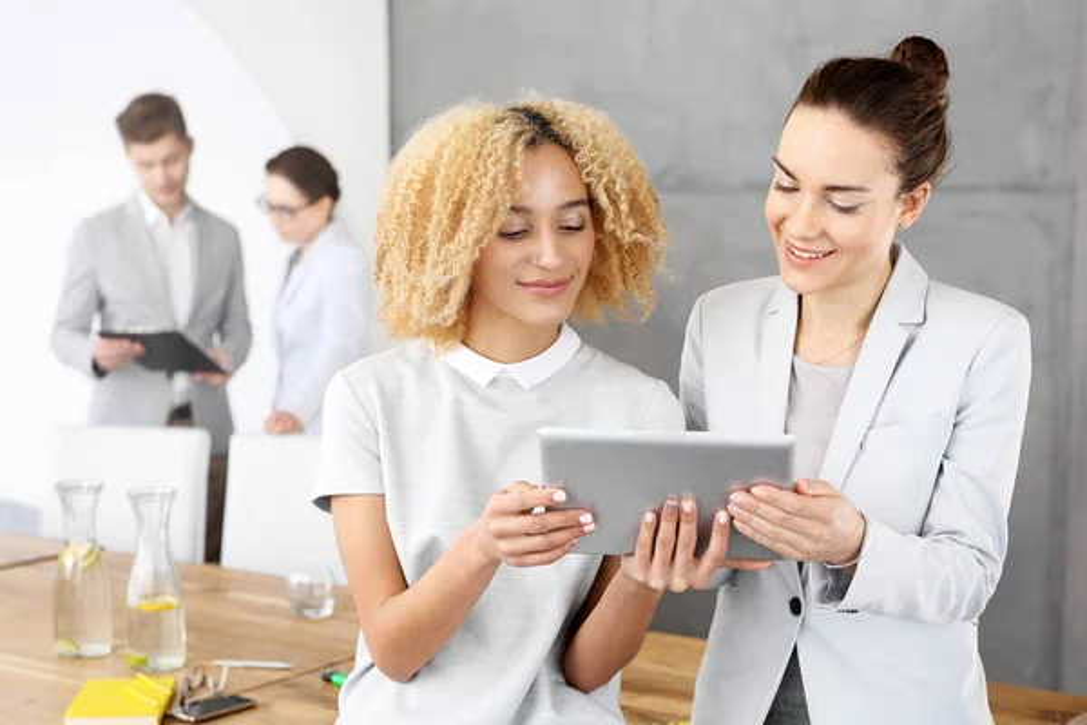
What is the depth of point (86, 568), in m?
2.322
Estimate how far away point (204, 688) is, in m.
2.125
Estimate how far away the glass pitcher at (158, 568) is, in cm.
225.4
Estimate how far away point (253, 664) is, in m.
2.264
